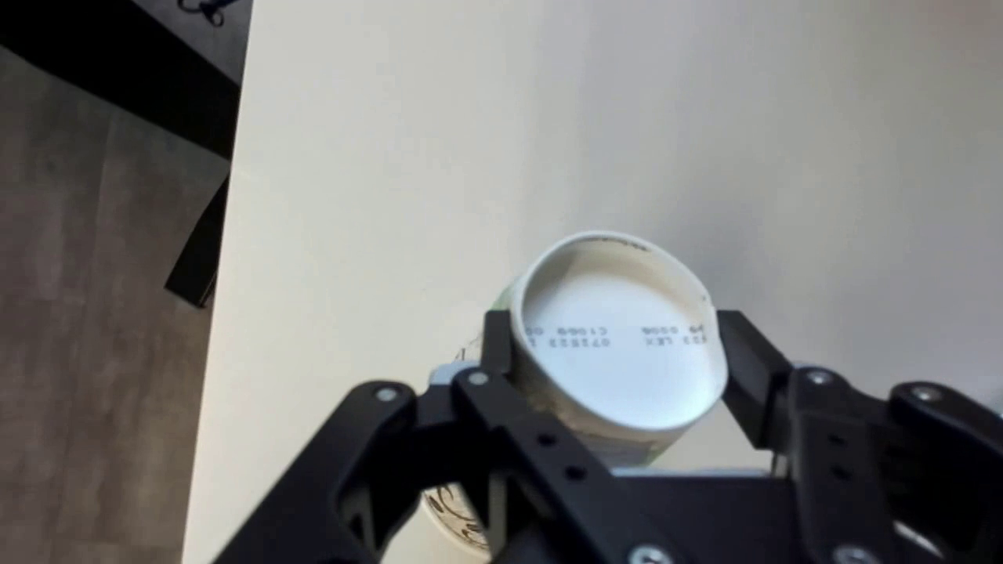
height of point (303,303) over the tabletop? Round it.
It's 0 centimetres up.
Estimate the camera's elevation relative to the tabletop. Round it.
It's 28 centimetres up.
